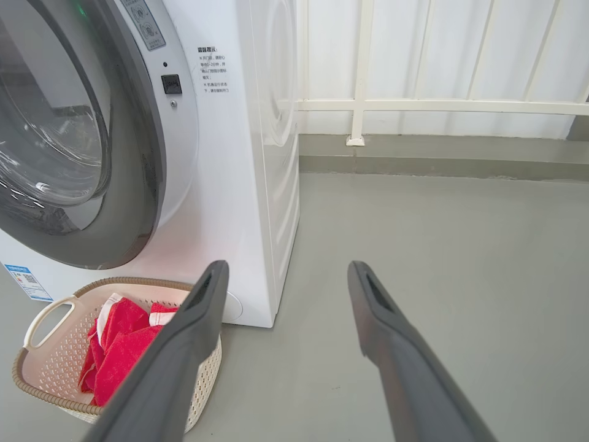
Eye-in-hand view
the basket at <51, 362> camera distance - 480 mm.
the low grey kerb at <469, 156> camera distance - 1225 mm.
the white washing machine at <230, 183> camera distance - 435 mm.
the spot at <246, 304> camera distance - 580 mm.
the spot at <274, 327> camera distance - 651 mm.
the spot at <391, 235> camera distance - 934 mm.
